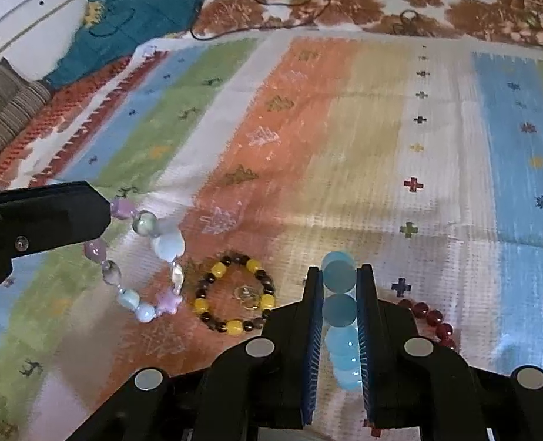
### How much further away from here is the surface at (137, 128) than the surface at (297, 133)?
About 3.8 inches.

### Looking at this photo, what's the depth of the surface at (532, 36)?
Looks like 19.3 inches.

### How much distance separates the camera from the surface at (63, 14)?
I'd say 34.3 inches.

